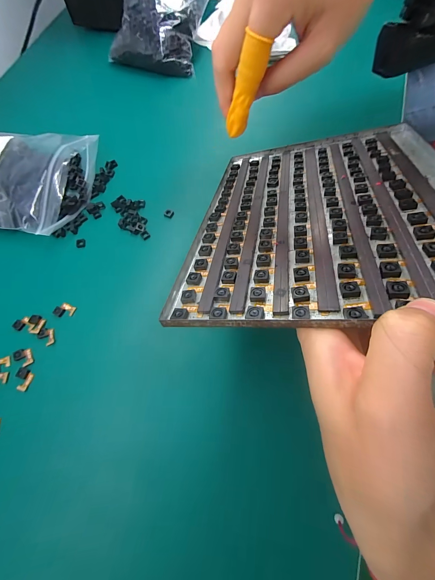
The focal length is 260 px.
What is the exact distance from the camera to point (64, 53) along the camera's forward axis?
0.42 m

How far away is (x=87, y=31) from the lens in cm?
43.7

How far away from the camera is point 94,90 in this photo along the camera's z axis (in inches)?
15.71

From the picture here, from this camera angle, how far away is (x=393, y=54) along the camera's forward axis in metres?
0.21

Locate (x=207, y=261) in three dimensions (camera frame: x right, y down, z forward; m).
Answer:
(-0.007, -0.021, 0.189)

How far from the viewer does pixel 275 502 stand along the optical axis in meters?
0.28

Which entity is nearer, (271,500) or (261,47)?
(261,47)

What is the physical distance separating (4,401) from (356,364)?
0.28 metres

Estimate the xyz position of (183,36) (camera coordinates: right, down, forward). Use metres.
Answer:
(-0.047, -0.350, 0.358)

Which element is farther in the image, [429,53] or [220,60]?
[429,53]

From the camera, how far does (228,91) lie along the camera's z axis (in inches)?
7.75

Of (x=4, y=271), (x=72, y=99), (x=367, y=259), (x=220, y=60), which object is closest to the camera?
(x=367, y=259)

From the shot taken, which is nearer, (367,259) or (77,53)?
(367,259)

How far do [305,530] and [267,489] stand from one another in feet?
0.16

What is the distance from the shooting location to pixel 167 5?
349 millimetres

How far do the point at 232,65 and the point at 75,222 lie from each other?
0.720ft

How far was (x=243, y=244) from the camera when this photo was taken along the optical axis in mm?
190

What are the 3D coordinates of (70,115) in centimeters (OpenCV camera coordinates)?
(-22.4, -26.8, 39.7)

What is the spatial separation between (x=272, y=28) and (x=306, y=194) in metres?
0.11

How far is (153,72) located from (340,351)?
1.546 feet

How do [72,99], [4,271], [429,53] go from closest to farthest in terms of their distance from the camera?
1. [429,53]
2. [4,271]
3. [72,99]

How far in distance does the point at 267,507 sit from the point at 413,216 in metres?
0.31

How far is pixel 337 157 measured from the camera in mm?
252
